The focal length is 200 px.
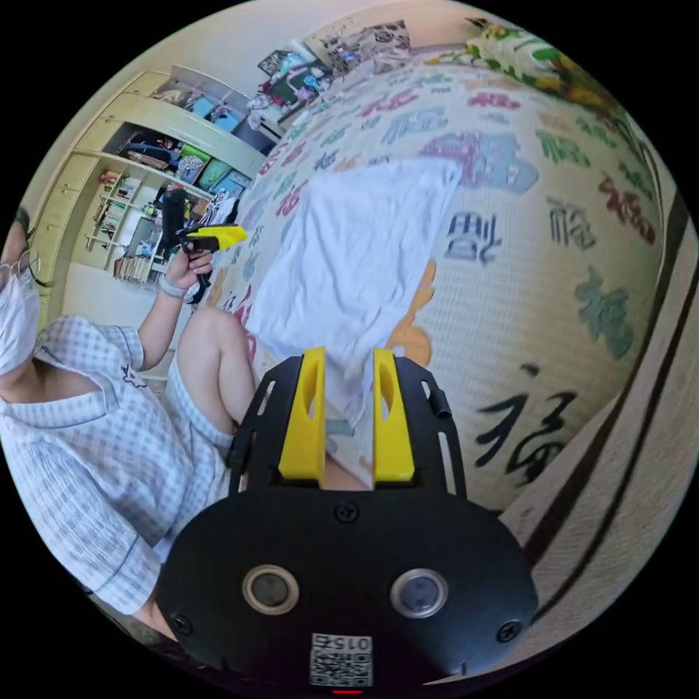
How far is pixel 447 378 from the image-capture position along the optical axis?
17.5 centimetres

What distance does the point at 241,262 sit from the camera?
1.642 ft

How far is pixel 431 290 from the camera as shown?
194mm

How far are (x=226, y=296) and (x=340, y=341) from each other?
0.477 m

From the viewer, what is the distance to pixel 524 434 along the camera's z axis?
0.421 ft

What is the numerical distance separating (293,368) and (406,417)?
5.9 cm

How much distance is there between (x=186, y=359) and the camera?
0.337 m

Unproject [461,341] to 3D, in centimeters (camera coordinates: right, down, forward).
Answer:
(10.0, -1.2, 17.3)

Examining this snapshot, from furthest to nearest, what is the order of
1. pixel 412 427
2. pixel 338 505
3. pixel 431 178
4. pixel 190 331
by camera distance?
pixel 190 331
pixel 431 178
pixel 412 427
pixel 338 505

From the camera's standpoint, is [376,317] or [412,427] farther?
[376,317]

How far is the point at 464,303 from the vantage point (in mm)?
174

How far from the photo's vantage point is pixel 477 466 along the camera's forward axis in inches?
5.77

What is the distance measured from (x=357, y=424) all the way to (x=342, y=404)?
0.093ft

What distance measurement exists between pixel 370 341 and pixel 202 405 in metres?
0.376

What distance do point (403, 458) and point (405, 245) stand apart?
0.226 m

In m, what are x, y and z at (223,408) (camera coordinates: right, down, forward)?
(-0.282, 0.116, 0.387)

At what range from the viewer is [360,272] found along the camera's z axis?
24.0 cm

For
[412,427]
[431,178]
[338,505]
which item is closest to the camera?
[338,505]

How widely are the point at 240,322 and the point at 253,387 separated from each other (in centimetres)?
15.4

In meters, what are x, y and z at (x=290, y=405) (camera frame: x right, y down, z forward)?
(-0.026, 0.021, 0.081)

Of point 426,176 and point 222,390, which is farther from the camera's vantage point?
point 222,390

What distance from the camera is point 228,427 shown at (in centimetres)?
40.4
